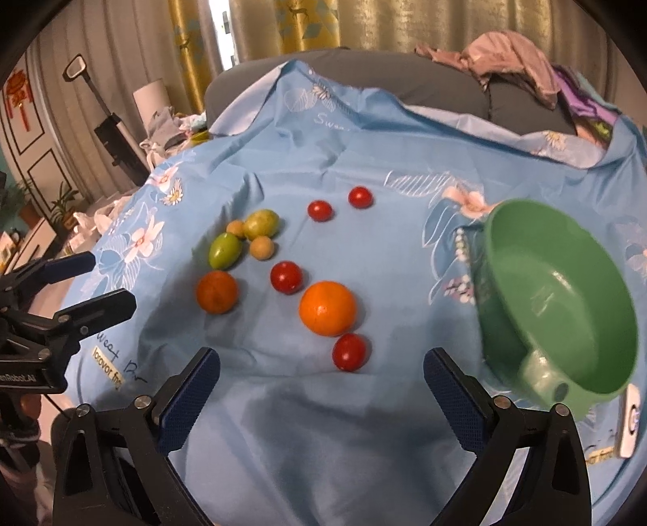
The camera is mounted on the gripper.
**Give the depth of the spot at (x=385, y=112) relative to the camera.**
44.4cm

**Camera-to-spot at (x=208, y=306) range?**
21.1cm

**Relative to the tomato at (x=350, y=353), how far back does the spot at (x=358, y=297) sit?**
5.2cm

**Is the spot at (x=453, y=111) or is the spot at (x=409, y=338) the farther one from the camera?**
the spot at (x=453, y=111)

**I'm wondering how far the spot at (x=409, y=338) is from the tomato at (x=350, y=353).**
5.5cm

